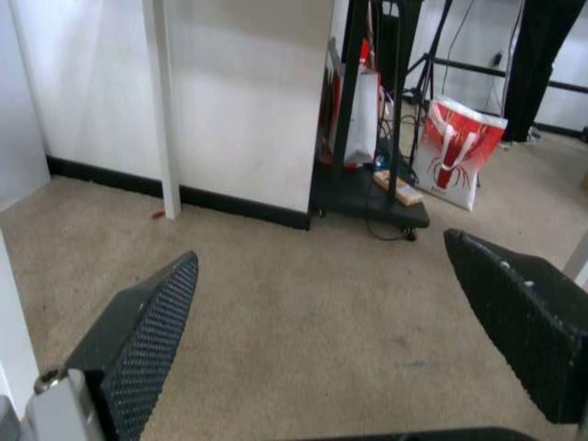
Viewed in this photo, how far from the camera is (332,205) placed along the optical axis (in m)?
1.020

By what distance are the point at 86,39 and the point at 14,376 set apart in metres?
0.707

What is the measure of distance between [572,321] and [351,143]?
3.414 ft

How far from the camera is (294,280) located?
82.7 cm

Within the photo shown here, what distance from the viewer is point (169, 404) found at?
0.545 meters

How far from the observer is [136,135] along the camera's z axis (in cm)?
94.5

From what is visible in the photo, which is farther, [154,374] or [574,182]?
[574,182]

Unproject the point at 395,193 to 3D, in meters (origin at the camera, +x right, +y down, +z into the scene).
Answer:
(0.363, -0.086, 1.056)

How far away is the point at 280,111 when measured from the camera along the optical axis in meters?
0.866

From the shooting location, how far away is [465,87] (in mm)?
2612

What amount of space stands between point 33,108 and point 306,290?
0.936 metres

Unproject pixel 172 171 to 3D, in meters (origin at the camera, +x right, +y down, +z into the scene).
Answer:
(-0.361, -0.124, 0.900)

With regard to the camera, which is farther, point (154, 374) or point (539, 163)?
point (539, 163)

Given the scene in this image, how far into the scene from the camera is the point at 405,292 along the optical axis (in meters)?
0.850

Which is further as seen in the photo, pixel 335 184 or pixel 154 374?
pixel 335 184

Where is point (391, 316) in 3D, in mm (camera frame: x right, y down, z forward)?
(257, 176, 776)

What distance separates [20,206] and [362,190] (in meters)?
1.084

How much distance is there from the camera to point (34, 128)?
92.7cm

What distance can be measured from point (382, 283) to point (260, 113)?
512 mm

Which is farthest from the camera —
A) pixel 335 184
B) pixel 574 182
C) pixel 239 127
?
pixel 574 182

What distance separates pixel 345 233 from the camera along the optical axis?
1.020 m

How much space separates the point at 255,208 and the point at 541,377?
0.932 metres

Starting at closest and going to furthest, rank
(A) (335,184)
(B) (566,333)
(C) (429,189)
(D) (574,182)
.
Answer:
1. (B) (566,333)
2. (A) (335,184)
3. (C) (429,189)
4. (D) (574,182)
